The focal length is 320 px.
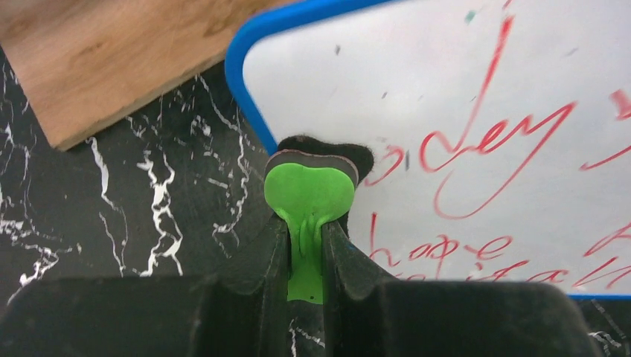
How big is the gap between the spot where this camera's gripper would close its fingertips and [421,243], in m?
0.07

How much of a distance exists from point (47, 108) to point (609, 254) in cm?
39.0

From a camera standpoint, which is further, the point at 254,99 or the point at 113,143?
the point at 113,143

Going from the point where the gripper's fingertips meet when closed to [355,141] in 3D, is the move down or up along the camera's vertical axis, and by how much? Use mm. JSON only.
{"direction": "up", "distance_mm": 34}

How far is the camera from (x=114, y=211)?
25.9cm

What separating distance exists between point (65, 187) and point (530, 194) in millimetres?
323

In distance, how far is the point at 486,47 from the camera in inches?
3.73

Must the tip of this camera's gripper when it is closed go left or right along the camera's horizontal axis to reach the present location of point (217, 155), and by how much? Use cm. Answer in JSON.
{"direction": "left", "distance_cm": 7.2}

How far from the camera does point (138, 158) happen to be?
263 mm

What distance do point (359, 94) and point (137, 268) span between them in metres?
0.23

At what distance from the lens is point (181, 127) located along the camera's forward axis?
26.4 centimetres

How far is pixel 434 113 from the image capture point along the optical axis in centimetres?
11.5

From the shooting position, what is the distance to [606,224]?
0.478 ft

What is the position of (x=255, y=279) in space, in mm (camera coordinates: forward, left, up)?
(74, 12, -23)

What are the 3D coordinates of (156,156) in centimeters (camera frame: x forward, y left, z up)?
(26.2, 12.5, 2.1)

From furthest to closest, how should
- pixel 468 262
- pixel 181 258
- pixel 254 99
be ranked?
pixel 181 258 > pixel 468 262 > pixel 254 99

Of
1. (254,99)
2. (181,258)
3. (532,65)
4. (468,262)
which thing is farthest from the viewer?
(181,258)

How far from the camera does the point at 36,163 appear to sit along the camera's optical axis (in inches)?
10.47

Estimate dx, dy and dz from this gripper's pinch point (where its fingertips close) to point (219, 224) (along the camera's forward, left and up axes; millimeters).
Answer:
(104, 69, -16)

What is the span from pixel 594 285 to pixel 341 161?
17.9cm

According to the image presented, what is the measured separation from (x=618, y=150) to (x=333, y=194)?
0.346 ft

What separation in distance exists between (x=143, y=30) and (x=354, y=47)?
0.771ft

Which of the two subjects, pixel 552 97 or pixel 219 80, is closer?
pixel 552 97

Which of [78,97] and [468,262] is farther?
[78,97]

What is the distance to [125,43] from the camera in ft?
0.85

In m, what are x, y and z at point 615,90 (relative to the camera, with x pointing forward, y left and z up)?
(0.099, -0.095, 0.028)

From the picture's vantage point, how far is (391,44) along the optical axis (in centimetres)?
9.8
